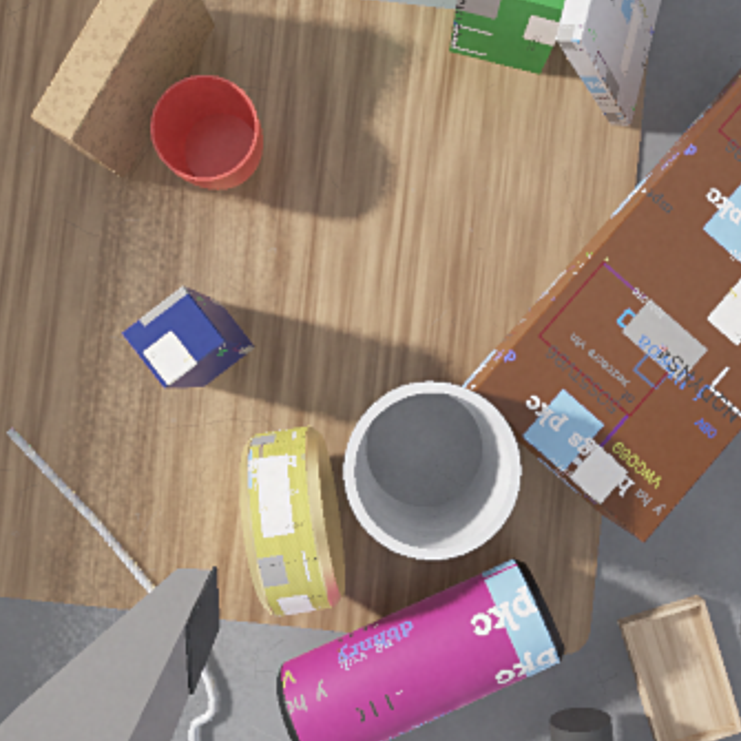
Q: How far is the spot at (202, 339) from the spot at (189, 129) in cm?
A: 13.7 centimeters
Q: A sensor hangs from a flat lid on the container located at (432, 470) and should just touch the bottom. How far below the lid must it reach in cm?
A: 10.7 centimeters
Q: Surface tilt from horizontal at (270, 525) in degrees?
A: 7°
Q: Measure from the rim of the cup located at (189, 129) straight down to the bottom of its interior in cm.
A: 4.0 centimeters
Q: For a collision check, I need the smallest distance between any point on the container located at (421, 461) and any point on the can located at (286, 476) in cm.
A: 1.4 centimeters
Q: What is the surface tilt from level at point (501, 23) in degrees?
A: 90°
